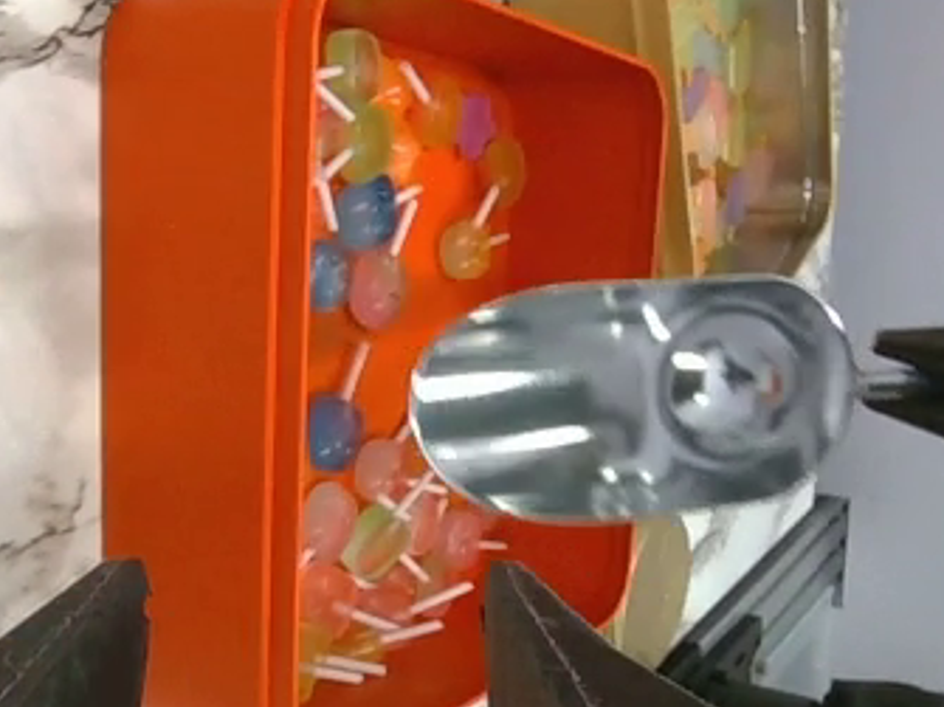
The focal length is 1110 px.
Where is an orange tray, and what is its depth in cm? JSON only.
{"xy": [221, 350], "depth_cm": 23.2}
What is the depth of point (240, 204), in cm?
22.4
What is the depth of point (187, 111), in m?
0.229
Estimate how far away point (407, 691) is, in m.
0.307
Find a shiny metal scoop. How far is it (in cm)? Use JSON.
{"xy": [601, 401], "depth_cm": 26.3}
